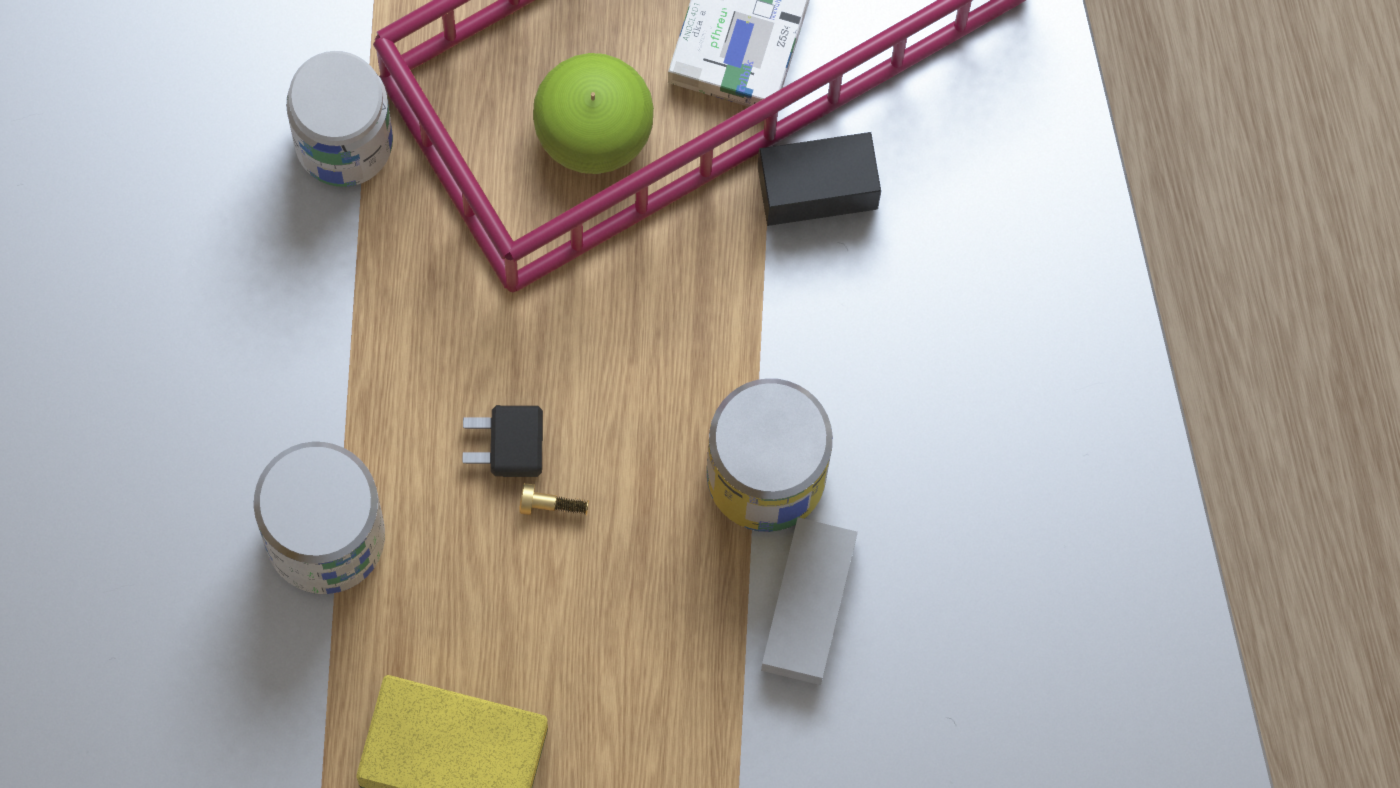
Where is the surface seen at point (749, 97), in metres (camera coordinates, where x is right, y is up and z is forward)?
(0.031, 0.184, 3.361)

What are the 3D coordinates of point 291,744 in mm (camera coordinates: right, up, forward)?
(-249, -214, 3292)

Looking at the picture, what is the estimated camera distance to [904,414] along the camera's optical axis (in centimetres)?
334.2

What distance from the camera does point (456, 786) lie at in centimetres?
325.4

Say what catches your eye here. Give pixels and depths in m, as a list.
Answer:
- box (819, 178): 3.325 m
- can (319, 517): 3.210 m

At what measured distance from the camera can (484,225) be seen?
128.93 inches

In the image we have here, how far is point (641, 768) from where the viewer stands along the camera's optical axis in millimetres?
3292

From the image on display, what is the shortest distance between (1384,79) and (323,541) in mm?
1441

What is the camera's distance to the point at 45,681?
3.298m

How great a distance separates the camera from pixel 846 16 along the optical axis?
339.7 centimetres

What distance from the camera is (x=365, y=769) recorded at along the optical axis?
3.255 metres

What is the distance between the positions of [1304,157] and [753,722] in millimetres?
1216

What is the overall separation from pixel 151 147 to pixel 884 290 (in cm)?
46.6

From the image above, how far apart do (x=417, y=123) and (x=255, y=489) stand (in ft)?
0.928

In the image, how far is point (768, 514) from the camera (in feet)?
10.716
